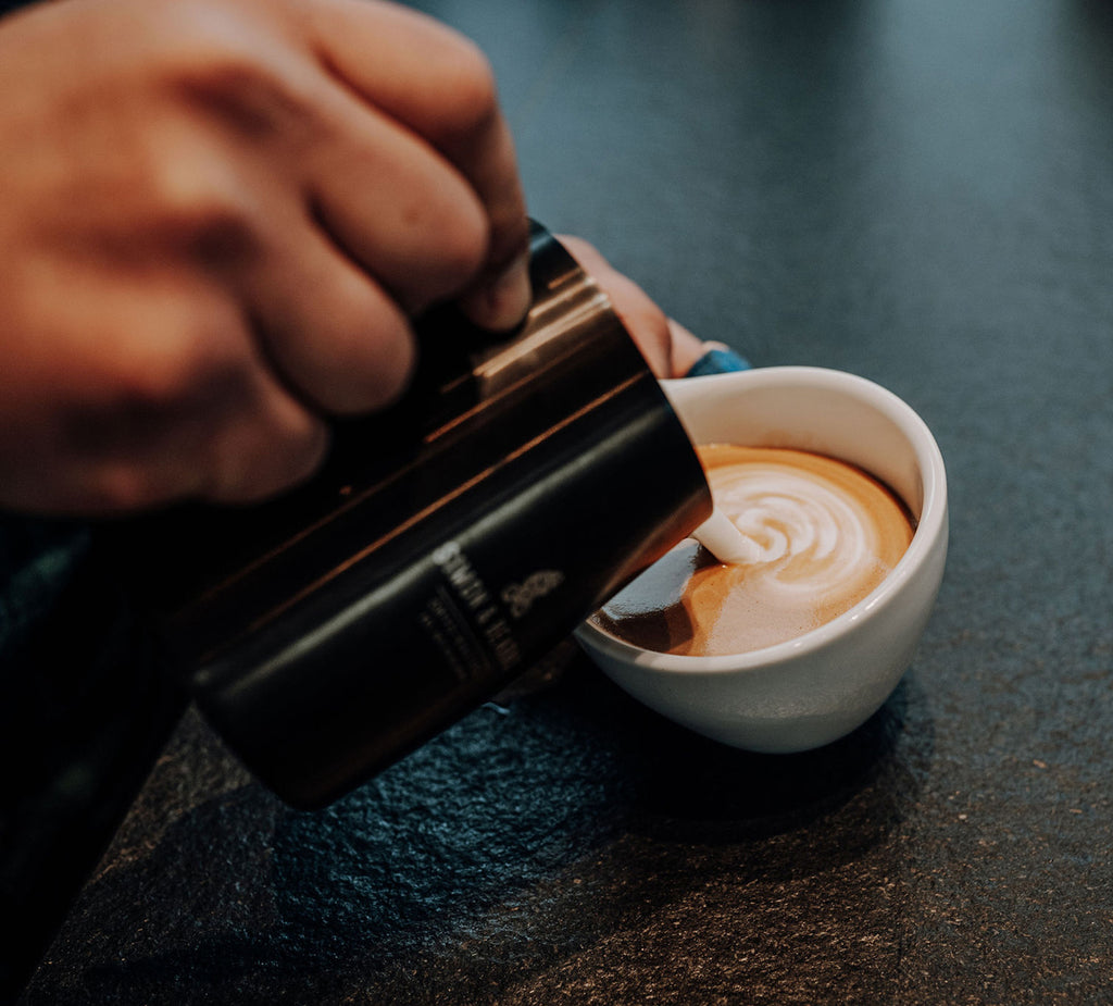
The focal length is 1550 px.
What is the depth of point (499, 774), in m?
0.395
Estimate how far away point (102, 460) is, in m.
0.280
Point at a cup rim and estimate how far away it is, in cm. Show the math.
Position in the image: (870, 600)
Edge pixels: (689, 671), (910, 407)
Span in pixels = √((910 - 689)² + (671 - 407)²) = 344 px
True span ≈ 7.9 cm
Depth = focal length · true span / span in pixels = 1550 · 7.9 / 344 = 35.6 cm
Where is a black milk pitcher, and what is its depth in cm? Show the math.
Position in the image: (425, 543)
Edge pixels: (207, 717), (648, 369)
Span in pixels = √((648 - 207)² + (717 - 369)²) = 562 px
True span ≈ 11.5 cm
Depth = focal length · true span / span in pixels = 1550 · 11.5 / 562 = 31.7 cm
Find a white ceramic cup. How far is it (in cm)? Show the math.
Position in the image: (839, 647)
Edge pixels: (755, 747), (855, 376)
Span in pixels = √((855 - 755)² + (747 - 376)²) = 384 px
True span ≈ 8.9 cm
Depth = focal length · true span / span in pixels = 1550 · 8.9 / 384 = 35.9 cm
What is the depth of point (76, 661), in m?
0.493
